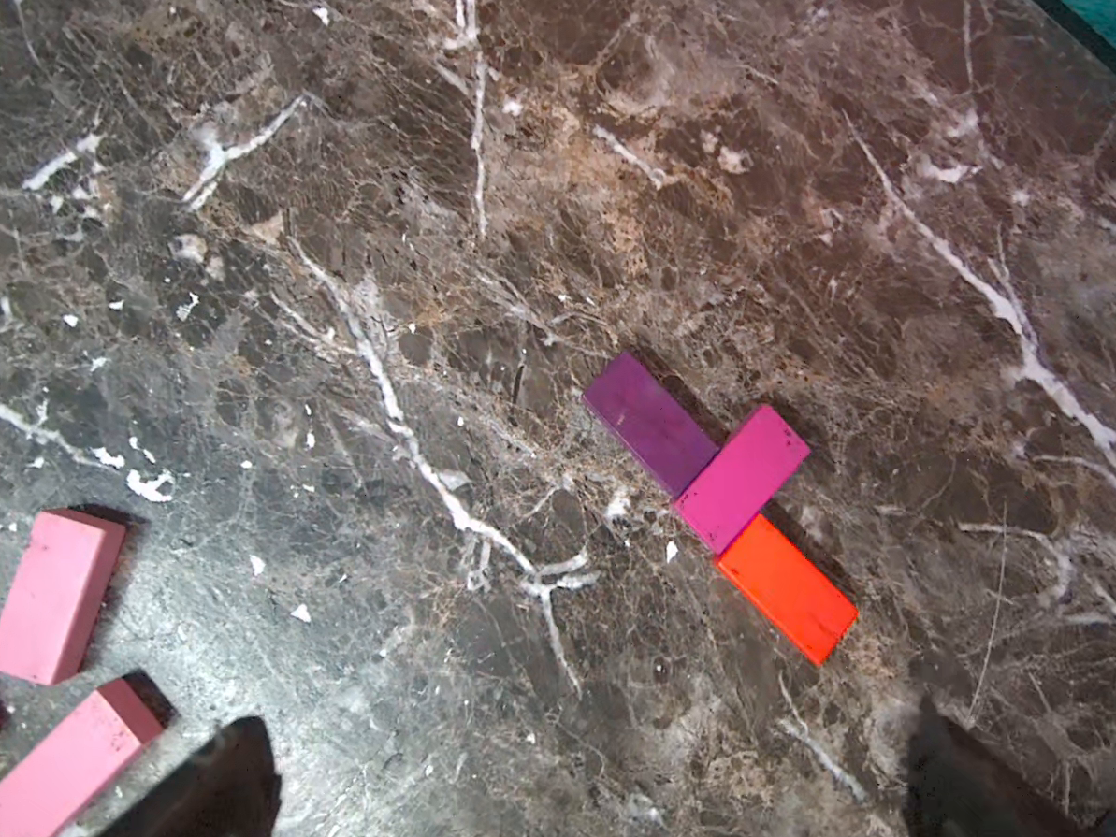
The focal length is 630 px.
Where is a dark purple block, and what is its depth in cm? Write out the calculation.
Position in the image: (628, 397)
Opposite edges: (602, 371), (697, 474)
Span in pixels = sqrt((697 - 602)^2 + (474 - 371)^2) = 140 px
True span: about 5.9 cm
Depth = focal length * true span / span in pixels = 630 * 5.9 / 140 = 26.6 cm
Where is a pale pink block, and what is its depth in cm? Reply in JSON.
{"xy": [73, 549], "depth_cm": 26.0}
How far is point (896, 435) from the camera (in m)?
0.299
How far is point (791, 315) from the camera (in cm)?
30.2
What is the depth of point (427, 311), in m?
0.293
